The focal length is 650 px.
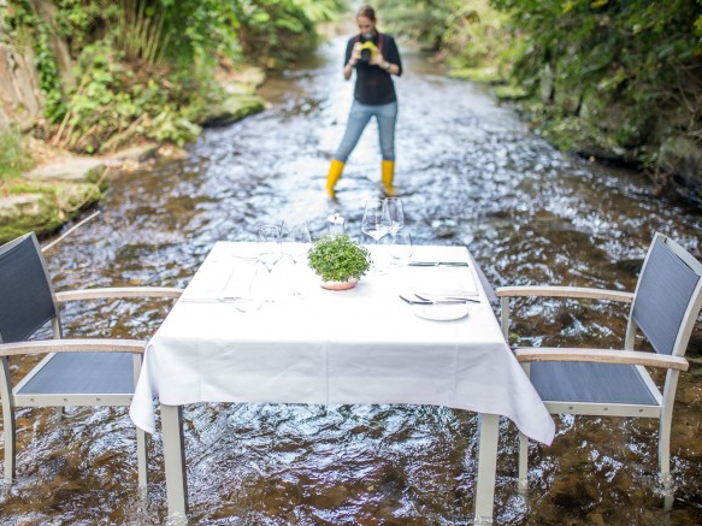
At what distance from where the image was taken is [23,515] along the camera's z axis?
9.10ft

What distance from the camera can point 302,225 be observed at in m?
2.96

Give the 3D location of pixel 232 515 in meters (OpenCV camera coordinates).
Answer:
(-0.51, 1.10, 2.81)

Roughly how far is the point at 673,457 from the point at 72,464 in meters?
2.92

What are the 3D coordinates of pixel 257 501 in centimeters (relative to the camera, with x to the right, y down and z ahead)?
(-42, 107, 290)

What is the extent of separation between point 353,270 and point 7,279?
1.50 meters

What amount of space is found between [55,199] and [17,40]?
266 centimetres

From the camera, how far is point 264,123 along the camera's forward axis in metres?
11.0

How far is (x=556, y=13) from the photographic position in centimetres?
700

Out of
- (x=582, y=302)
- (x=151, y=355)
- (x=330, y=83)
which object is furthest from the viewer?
(x=330, y=83)

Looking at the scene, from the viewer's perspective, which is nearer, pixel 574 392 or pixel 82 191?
pixel 574 392

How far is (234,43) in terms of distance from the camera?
12.0 m

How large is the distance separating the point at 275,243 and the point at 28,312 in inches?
46.3

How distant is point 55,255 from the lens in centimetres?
566

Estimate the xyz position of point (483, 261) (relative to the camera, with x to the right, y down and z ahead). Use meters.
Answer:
(1.12, -0.01, 5.52)

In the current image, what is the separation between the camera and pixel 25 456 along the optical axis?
3.15m

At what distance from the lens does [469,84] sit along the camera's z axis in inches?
606

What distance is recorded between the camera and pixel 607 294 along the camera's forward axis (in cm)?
310

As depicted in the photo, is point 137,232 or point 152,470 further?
point 137,232

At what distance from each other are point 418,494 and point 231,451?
951 millimetres

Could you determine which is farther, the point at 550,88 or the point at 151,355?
the point at 550,88

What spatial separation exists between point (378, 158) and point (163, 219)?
11.4 feet

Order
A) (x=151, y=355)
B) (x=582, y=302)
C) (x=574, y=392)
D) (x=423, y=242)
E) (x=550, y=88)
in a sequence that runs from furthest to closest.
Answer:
(x=550, y=88)
(x=423, y=242)
(x=582, y=302)
(x=574, y=392)
(x=151, y=355)
